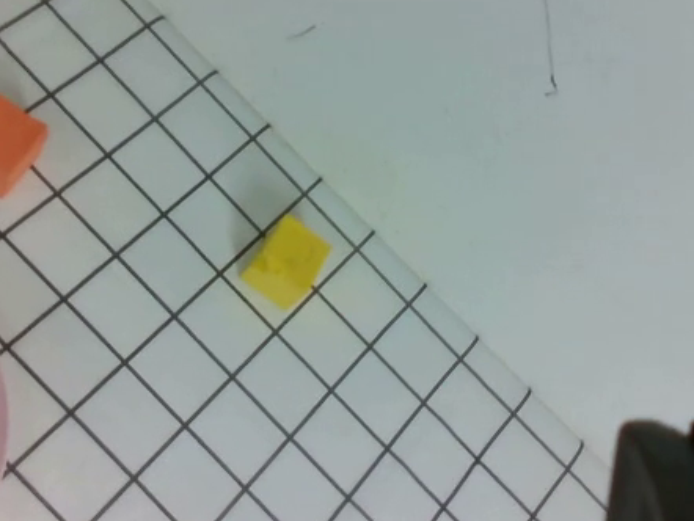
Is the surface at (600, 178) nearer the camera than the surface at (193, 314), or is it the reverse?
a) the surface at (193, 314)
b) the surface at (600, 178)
b) the surface at (600, 178)
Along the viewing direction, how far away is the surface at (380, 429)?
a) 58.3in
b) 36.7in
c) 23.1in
c) 23.1in
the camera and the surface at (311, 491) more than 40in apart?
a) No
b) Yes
a) No
